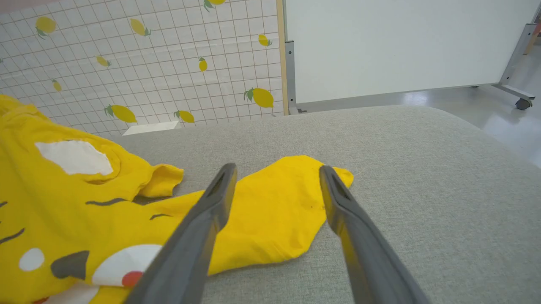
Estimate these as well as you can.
> Estimate depth: the spot at pixel column 206, row 43. Measure in cm.
71.9cm
> Point to the flat yellow sleeve, then give the depth in cm. If it isn't there, say "N/A".
column 274, row 207, 19.0cm
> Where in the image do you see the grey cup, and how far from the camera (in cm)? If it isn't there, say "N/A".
N/A
